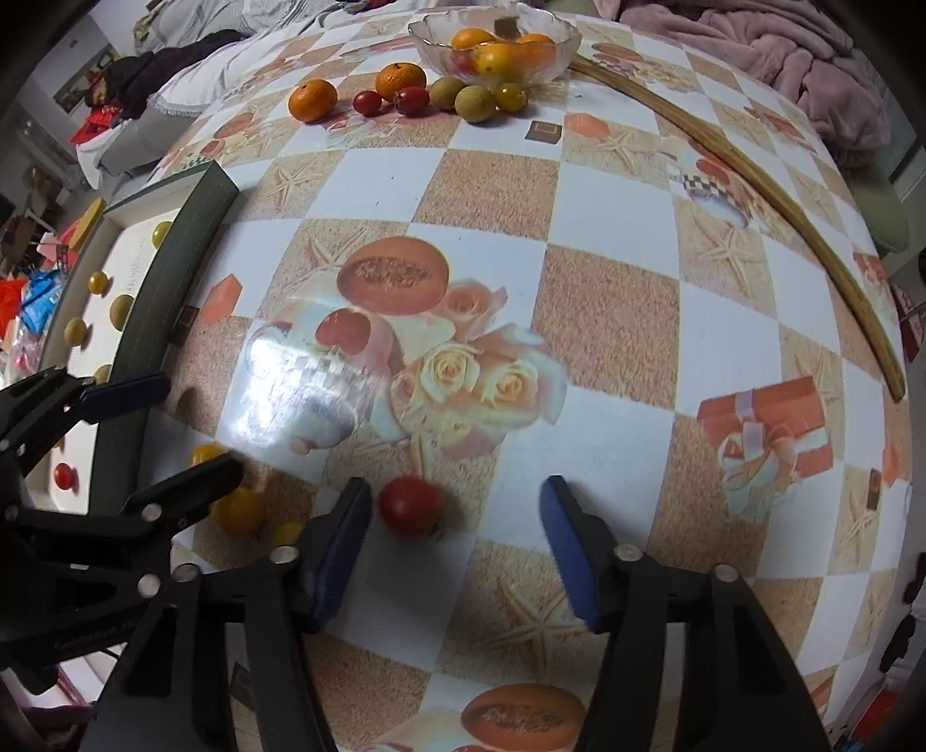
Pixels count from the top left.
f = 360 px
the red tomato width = 1 in.
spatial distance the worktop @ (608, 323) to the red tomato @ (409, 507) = 4 in.
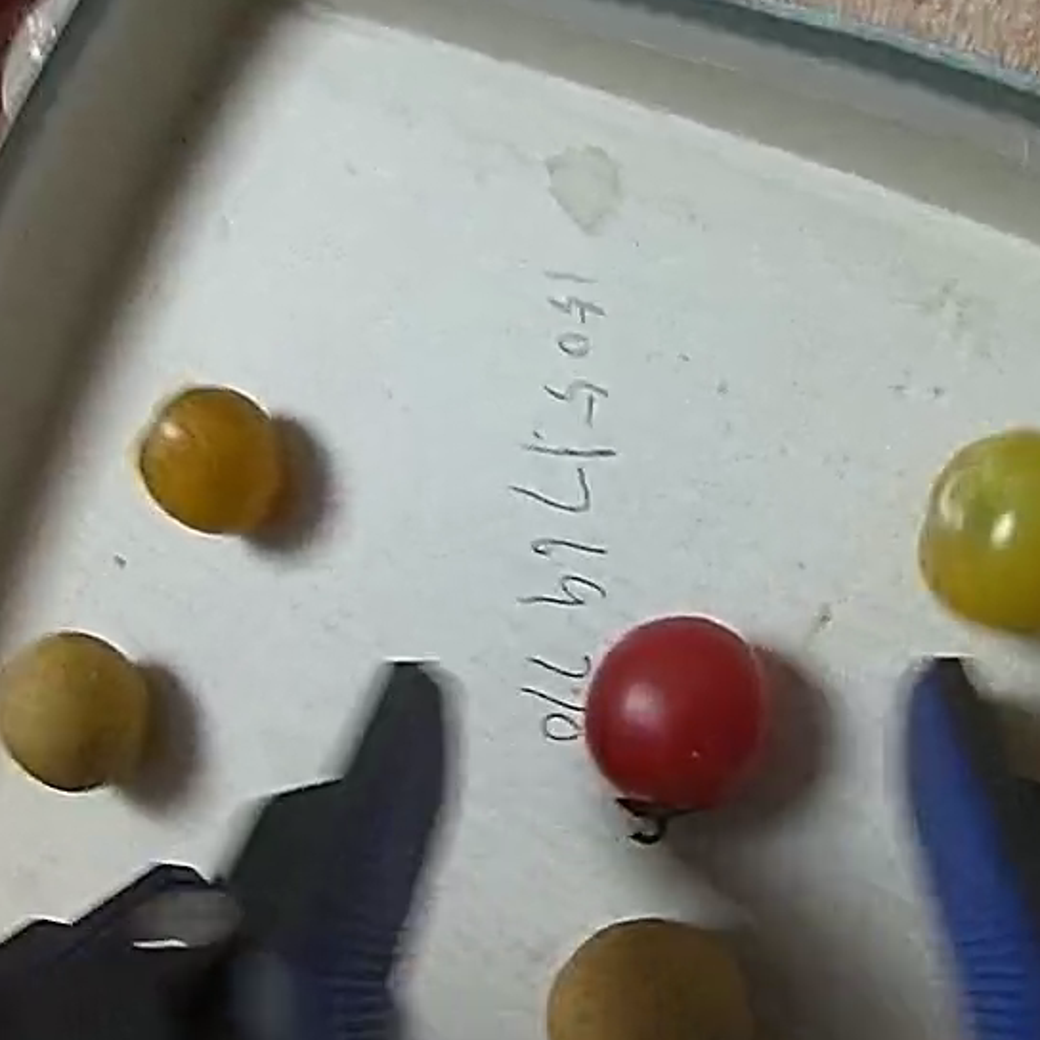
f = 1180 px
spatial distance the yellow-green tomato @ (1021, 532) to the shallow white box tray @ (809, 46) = 2 in.
